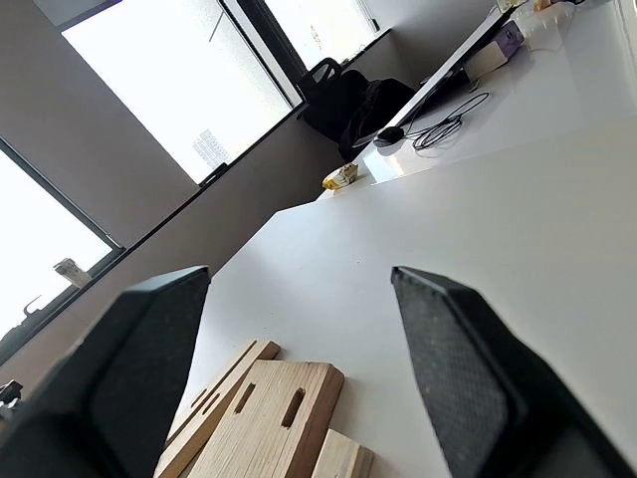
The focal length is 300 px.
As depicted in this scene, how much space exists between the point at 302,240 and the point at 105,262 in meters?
1.160

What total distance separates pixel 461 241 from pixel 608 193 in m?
0.131

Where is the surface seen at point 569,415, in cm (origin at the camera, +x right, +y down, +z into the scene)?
(4.2, 2.5, 4.8)

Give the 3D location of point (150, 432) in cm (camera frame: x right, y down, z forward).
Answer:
(-3.6, 4.0, 6.9)

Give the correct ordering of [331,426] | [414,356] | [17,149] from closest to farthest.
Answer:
[414,356] → [331,426] → [17,149]

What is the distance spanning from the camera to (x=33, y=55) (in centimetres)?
119.2

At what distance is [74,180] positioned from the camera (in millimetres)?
1277

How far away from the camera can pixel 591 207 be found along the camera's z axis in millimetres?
279

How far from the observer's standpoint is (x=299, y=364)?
337mm

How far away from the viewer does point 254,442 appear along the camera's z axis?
293mm

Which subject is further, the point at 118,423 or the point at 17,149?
the point at 17,149

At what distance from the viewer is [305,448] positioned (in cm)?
26.1

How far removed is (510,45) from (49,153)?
1634 millimetres

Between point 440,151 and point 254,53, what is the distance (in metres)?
1.721

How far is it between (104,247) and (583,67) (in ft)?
5.679

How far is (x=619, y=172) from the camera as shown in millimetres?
285

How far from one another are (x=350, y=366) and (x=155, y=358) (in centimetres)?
27.6

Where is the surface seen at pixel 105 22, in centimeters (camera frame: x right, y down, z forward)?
(-98.9, -114.6, 145.2)

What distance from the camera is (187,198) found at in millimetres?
1483

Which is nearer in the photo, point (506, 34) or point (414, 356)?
point (414, 356)

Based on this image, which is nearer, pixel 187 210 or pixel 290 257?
pixel 290 257

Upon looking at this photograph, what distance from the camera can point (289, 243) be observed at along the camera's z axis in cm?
73.6

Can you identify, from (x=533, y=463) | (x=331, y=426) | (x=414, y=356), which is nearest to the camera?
(x=533, y=463)
